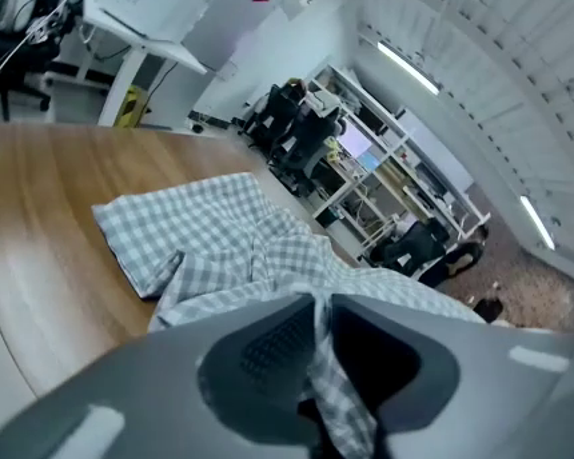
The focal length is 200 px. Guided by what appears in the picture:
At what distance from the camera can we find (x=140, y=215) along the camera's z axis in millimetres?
207

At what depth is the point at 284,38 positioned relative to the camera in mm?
1839

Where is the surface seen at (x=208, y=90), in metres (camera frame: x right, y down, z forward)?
(-0.911, -1.480, 1.883)

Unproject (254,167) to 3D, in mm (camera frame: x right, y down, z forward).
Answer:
(-93, -169, 546)

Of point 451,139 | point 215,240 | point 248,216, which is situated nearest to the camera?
point 215,240

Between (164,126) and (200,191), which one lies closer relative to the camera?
(200,191)

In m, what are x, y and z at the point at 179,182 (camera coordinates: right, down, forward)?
(-0.173, -0.071, 0.308)

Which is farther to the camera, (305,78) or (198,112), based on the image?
(305,78)

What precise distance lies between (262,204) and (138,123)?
1157mm

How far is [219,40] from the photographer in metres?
1.145

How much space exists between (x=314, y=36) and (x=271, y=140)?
5.543 ft

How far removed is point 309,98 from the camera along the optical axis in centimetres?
161.8

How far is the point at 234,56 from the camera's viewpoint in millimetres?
1685

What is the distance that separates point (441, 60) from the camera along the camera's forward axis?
5.831 feet

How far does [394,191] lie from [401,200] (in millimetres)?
196

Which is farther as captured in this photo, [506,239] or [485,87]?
[506,239]

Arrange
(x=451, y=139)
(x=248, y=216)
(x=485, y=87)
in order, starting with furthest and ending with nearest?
(x=451, y=139) → (x=485, y=87) → (x=248, y=216)

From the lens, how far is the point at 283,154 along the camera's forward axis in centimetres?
196.1

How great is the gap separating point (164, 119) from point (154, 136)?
1632 millimetres

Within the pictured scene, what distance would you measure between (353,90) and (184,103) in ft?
10.051

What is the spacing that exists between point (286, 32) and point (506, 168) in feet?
13.665

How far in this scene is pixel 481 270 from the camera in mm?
3704

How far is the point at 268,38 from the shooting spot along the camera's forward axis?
170.3cm
